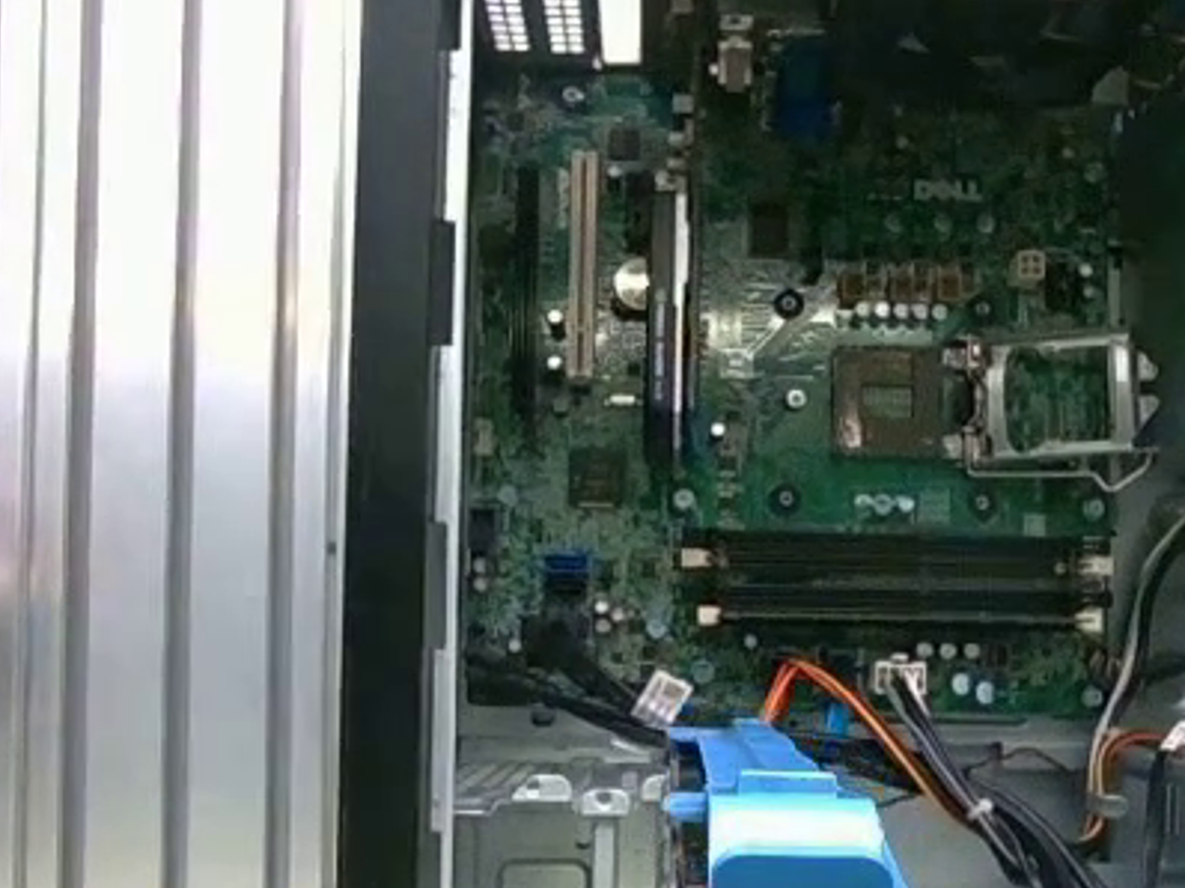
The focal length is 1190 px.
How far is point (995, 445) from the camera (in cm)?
44.3
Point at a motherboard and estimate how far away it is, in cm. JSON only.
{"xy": [802, 388], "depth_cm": 45.1}
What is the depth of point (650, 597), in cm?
44.4
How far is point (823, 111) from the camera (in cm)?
44.5
